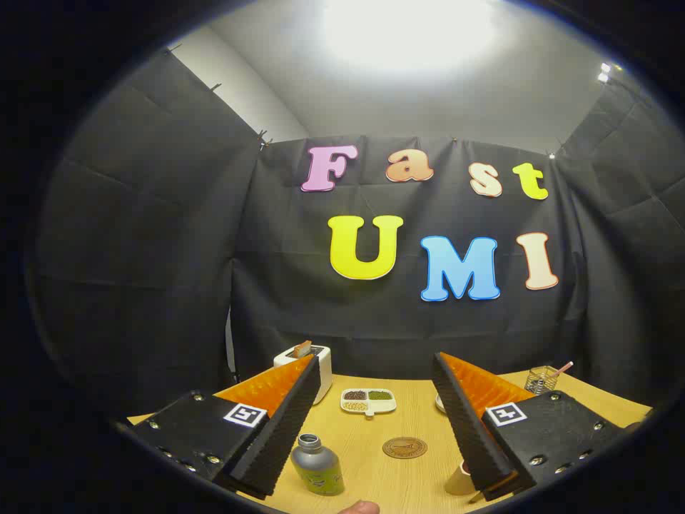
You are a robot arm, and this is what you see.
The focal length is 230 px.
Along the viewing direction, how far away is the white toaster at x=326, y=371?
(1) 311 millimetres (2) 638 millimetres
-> 2
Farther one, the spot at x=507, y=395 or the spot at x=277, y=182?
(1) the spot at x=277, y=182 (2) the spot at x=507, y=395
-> 1
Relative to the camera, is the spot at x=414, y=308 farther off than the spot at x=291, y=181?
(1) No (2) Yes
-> 1
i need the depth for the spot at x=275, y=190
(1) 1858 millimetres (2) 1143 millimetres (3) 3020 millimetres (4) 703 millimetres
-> 2
